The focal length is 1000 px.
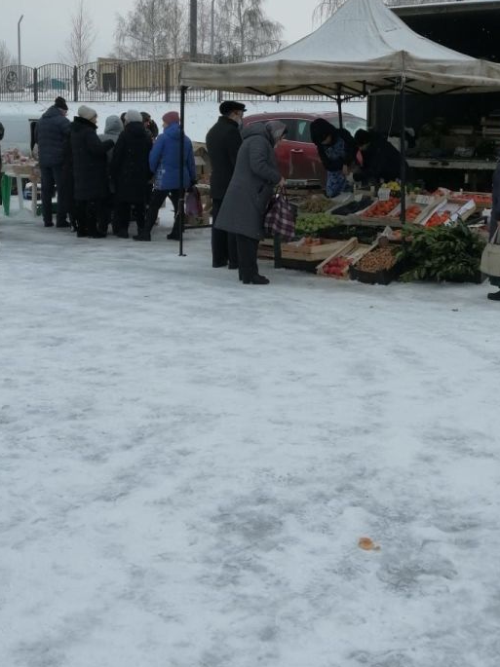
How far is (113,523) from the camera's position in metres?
4.30

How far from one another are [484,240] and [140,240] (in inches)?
192

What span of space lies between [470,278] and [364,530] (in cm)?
628

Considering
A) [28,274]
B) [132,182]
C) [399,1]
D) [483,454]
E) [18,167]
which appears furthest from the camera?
[399,1]

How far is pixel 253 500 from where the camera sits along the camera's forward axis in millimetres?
4541

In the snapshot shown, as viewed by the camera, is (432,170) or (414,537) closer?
(414,537)

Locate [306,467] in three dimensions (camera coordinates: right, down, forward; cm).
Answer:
(28, 66, 492)

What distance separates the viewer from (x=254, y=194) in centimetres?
990

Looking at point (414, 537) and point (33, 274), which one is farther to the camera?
point (33, 274)

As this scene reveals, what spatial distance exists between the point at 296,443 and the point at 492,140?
378 inches

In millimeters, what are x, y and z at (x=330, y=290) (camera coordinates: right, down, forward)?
(799, -423, 9829)

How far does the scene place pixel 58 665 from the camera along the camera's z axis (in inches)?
128

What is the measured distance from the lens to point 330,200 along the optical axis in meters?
12.4

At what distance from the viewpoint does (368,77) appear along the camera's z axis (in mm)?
9999

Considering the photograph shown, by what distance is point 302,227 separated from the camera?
11.4 m

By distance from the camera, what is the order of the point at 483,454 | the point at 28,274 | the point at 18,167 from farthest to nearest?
the point at 18,167 → the point at 28,274 → the point at 483,454

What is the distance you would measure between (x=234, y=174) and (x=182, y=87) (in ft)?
6.43

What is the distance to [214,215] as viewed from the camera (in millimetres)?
11602

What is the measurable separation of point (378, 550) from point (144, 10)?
7475cm

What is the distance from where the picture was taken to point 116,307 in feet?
28.9

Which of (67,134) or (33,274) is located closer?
(33,274)

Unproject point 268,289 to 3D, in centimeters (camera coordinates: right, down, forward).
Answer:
(18, -43, 986)

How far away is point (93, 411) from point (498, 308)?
14.6 ft
